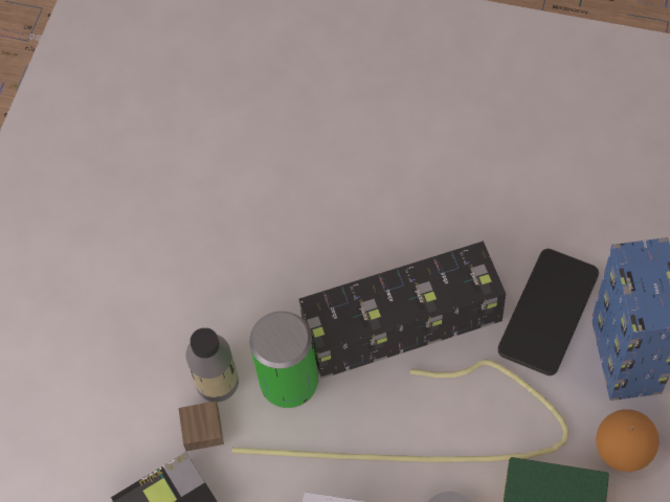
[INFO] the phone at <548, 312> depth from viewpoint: 1.59m
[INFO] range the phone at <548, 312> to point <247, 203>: 0.38m
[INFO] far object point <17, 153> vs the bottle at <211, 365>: point <17, 153>
